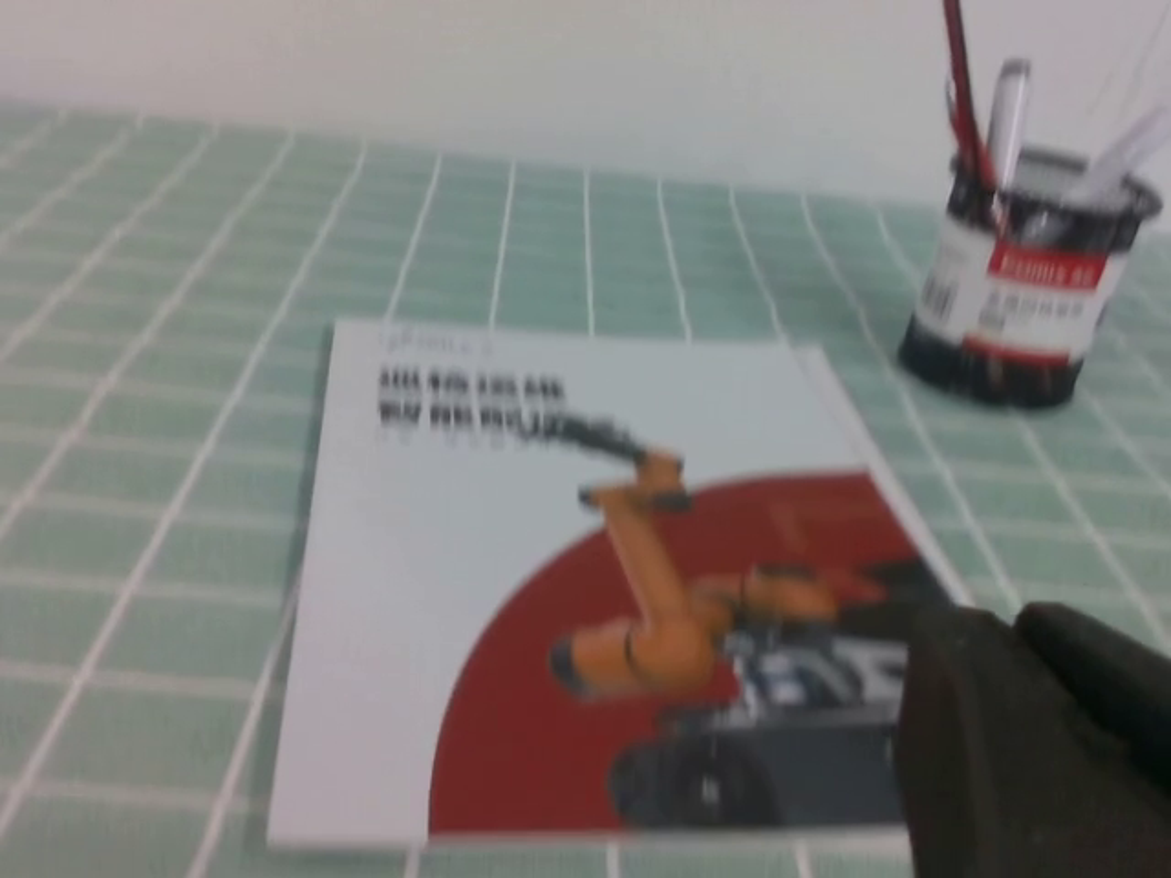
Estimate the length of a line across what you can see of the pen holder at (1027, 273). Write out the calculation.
True size ~ 12.4 cm
Opposite edges: (989, 404), (1066, 157)
Size in the image = sqrt((1066 - 989)**2 + (404 - 157)**2) = 259 px
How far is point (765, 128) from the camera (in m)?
0.726
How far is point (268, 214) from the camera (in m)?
0.611
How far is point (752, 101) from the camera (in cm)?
71.7
